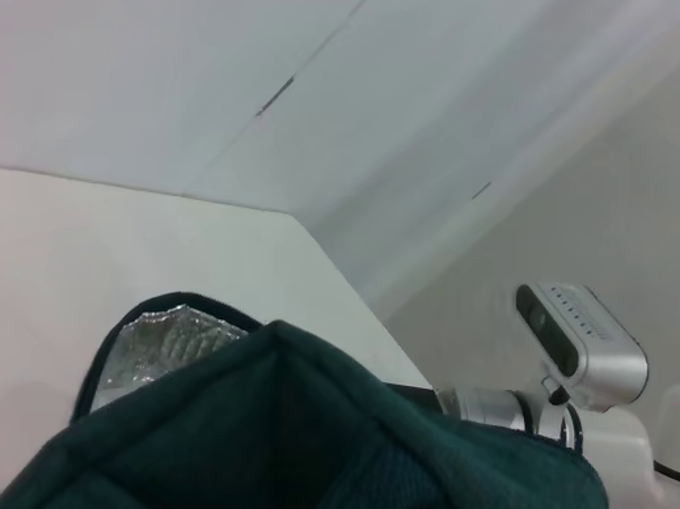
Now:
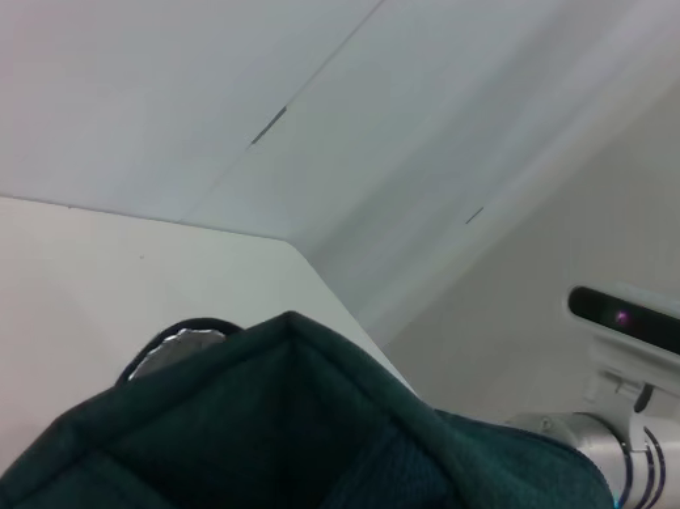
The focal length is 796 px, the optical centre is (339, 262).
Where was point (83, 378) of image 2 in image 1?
[81, 353]
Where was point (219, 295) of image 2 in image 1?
[220, 269]
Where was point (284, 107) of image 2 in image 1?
[290, 80]
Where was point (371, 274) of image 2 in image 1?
[374, 248]
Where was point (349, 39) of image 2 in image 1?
[357, 11]
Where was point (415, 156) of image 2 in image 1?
[422, 131]
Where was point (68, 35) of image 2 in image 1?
[69, 3]
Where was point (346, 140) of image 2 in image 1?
[352, 114]
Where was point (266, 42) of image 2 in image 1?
[272, 13]
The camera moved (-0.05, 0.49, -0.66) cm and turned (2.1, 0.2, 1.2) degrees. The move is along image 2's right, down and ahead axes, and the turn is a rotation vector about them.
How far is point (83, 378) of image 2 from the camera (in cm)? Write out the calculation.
In image 1: (81, 353)
Lens distortion: small
With the camera's turn undone = (81, 353) rotated by (-2.1, -0.2, -1.2) degrees = (79, 388)
Shift in y = 388 - 378 = 10 px
Pixels from centre = 388 - 262 = 126 px
Depth = (focal length * move down - pixels from centre * move ahead) / shift = (796 * 0.49 - 126 * (-0.66)) / 10 = (390.04 - (-83.16)) / 10 = 473.2 / 10 = 47.3 cm
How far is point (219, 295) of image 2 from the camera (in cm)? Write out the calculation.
In image 1: (220, 269)
Lens distortion: small
With the camera's turn undone = (220, 269) rotated by (-2.1, -0.2, -1.2) degrees = (218, 301)
Shift in y = 301 - 295 = 6 px, too small to triangulate
Depth ≈ 70.5 cm
